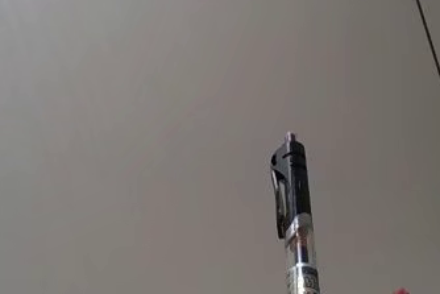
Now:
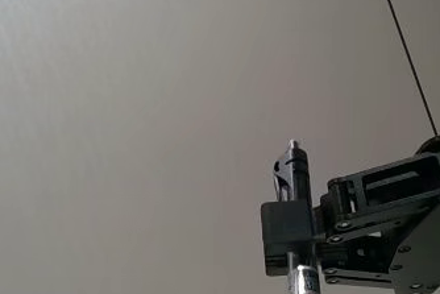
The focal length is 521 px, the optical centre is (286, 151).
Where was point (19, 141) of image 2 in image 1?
[15, 99]
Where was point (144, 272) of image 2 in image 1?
[145, 235]
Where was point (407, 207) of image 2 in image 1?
moved
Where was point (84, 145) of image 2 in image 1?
[84, 104]
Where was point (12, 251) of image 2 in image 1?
[10, 212]
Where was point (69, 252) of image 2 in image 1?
[68, 214]
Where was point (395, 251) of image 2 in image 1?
moved
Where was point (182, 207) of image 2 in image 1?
[185, 170]
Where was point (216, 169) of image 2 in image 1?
[220, 131]
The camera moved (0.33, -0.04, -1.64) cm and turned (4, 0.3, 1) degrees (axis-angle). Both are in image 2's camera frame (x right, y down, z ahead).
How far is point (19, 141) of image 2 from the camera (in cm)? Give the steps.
Same point in image 1: (15, 99)
Lens distortion: small
Corrected for the turn = (15, 99) rotated by (-4, -0.3, -1) degrees = (12, 140)
Parallax in x = 12 − 19 = -7 px, too small to triangulate
Depth ≈ 42.1 cm
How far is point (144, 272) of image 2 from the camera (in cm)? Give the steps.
Same point in image 1: (145, 235)
Lens distortion: small
Corrected for the turn = (145, 235) rotated by (-4, -0.3, -1) degrees = (142, 275)
Parallax in y = 275 − 272 = 3 px, too small to triangulate
Depth ≈ 44.7 cm
